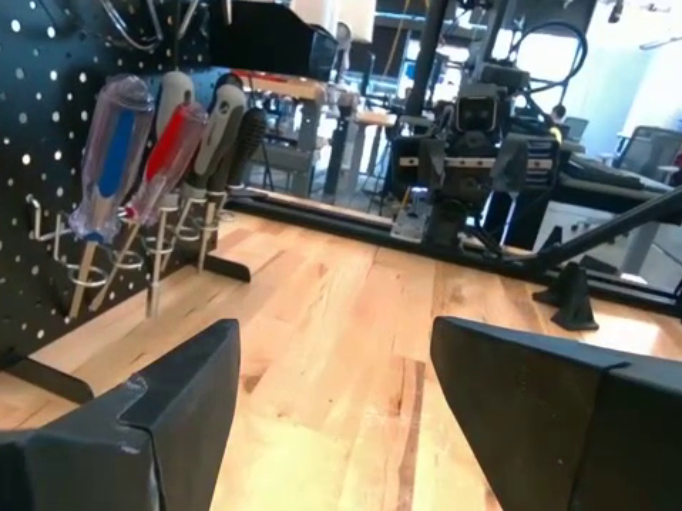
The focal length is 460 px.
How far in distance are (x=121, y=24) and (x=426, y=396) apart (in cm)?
36.6

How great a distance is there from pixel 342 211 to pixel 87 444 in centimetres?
74.2

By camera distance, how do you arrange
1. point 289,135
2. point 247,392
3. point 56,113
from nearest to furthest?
point 56,113 → point 247,392 → point 289,135

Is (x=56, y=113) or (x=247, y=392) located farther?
(x=247, y=392)

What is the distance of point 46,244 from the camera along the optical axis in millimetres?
308

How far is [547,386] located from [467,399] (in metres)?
0.026

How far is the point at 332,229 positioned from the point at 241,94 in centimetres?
32.4

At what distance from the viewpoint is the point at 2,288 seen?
0.929 ft

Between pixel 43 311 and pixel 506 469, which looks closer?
pixel 506 469

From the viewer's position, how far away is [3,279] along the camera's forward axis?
28.3 cm

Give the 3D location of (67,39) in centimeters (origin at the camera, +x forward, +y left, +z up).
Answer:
(28.2, 17.6, 14.0)

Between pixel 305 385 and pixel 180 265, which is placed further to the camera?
pixel 180 265

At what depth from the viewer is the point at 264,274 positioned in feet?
1.737

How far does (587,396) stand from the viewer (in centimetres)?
6.5

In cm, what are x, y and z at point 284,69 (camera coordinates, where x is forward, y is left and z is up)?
(42.5, 5.4, 17.3)

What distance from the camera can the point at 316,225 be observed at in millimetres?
706

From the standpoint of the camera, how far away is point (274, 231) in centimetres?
65.9

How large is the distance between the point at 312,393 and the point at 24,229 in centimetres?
23.4

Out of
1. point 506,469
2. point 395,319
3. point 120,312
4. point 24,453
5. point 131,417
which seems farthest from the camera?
point 395,319

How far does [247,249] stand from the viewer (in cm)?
58.1

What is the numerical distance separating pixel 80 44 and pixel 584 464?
35.1 cm

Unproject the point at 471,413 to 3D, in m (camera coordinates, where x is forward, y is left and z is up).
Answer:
(0.093, -0.026, -0.031)

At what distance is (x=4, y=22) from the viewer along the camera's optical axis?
9.54 inches
